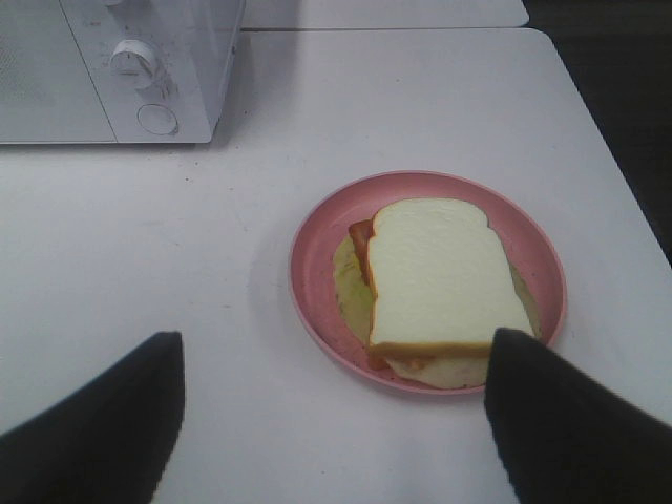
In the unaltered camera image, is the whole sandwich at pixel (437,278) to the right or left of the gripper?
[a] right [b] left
a
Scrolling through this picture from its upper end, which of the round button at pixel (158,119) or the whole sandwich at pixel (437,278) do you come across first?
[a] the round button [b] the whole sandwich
a
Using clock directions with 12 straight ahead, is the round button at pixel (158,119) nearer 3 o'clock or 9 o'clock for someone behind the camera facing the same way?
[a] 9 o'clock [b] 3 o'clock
a
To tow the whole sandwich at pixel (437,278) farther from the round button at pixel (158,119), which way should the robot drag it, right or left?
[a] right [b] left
a
